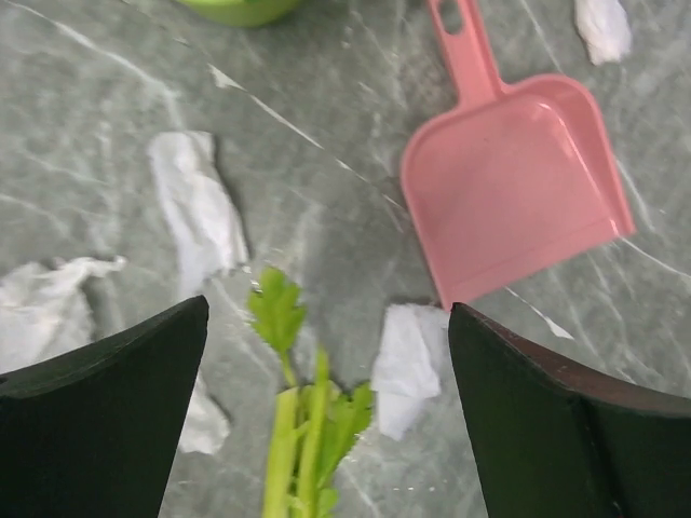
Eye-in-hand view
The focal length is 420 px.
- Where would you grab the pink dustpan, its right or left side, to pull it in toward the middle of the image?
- Left
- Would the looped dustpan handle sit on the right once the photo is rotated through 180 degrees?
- No
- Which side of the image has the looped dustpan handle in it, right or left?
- Right
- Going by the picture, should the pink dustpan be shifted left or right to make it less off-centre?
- Left
